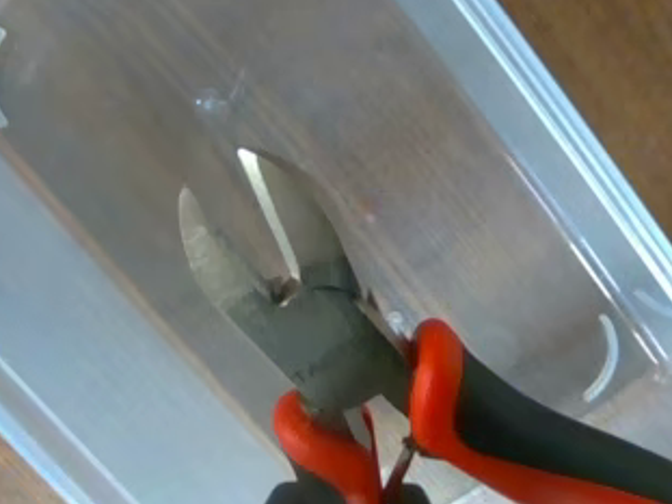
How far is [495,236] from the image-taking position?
0.287m

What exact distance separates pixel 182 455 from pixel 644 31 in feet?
0.867

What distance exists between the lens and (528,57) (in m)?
0.270

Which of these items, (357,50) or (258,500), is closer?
(357,50)

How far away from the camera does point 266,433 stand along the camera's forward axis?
31.6 cm

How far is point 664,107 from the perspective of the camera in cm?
27.0

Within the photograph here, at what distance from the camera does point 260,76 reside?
0.279 meters

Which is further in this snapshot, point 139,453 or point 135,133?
point 139,453

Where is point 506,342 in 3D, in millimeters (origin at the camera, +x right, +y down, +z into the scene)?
(73, 39, 297)

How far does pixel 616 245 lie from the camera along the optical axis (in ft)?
0.931

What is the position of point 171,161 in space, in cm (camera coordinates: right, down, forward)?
(-6.8, -3.7, 29.0)

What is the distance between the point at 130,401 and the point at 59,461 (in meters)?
0.095

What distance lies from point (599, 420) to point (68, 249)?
0.242 m

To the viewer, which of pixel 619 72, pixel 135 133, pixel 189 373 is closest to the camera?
pixel 619 72

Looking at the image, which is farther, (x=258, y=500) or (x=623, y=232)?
(x=258, y=500)

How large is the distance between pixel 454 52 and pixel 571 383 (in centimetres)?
14.7

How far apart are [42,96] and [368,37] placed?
0.135 metres

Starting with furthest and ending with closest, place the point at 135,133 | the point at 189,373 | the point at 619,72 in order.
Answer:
1. the point at 189,373
2. the point at 135,133
3. the point at 619,72

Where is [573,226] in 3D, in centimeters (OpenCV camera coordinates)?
(9.6, -1.0, 28.3)

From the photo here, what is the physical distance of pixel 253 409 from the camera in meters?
0.314

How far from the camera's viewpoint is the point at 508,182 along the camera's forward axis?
281mm

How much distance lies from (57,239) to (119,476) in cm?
11.5

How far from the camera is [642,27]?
264 millimetres
